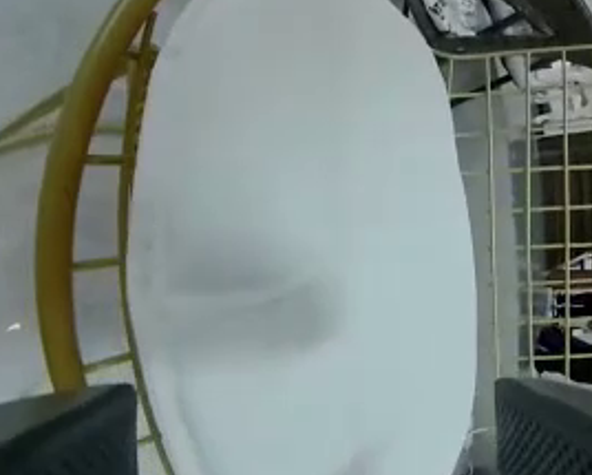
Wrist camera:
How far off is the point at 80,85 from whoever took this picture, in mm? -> 91 mm
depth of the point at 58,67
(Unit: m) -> 0.418 m
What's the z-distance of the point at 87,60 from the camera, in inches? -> 3.6 in
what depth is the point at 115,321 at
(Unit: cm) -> 50.0 cm
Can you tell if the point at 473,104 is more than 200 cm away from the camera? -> No
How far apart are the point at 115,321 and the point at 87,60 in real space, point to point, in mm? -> 502 mm
